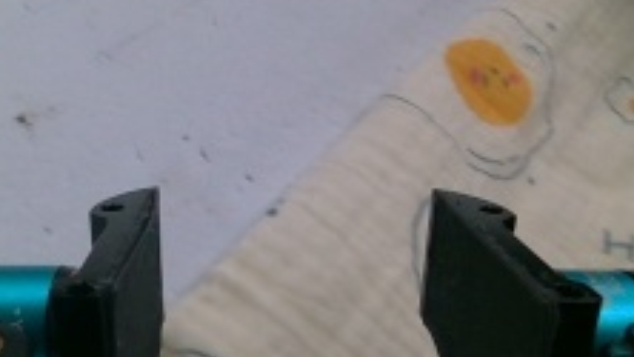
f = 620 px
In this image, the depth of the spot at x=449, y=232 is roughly 10.1 centimetres.
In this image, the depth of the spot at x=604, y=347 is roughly 7.8 centimetres.
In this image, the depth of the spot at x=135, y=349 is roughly 8.0 centimetres.
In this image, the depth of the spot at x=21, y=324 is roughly 7.1 centimetres.
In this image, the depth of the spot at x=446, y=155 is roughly 20.2 centimetres.
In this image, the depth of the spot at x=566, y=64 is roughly 26.3 centimetres.
